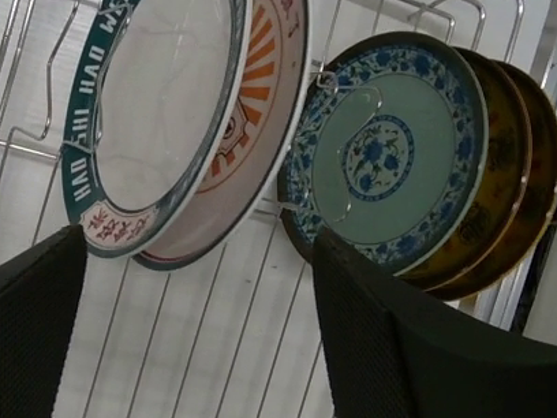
- nearer the camera, the chrome dish rack at pixel (193, 376) or the teal plate at pixel (384, 150): the teal plate
- distance from camera to the point at (489, 213): 29.5 centimetres
- depth to the point at (161, 275): 37.6 centimetres
- the point at (303, 56) or the point at (299, 220) nearer camera: the point at (303, 56)
- spatial distance the teal plate at pixel (384, 150) to the chrome dish rack at pixel (193, 376): 21.3 centimetres
- d(the point at (161, 275), the point at (509, 167)): 23.1 centimetres
- the point at (105, 331) range from camera: 37.1 centimetres
